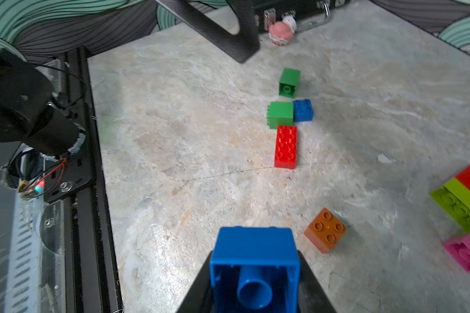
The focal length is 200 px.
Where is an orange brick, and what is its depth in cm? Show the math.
Position in the image: (326, 228)
Edges: (313, 244), (337, 218)
Apparent span = √((337 - 313)² + (244 - 218)²) = 35 px
Physical span ≈ 4.1 cm
Depth = focal length × physical span / apparent span = 200 × 4.1 / 35 = 23.4 cm
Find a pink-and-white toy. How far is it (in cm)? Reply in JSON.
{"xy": [281, 31], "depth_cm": 44.8}
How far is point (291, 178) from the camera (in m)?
0.30
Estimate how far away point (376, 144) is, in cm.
32.5
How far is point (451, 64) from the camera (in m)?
0.41
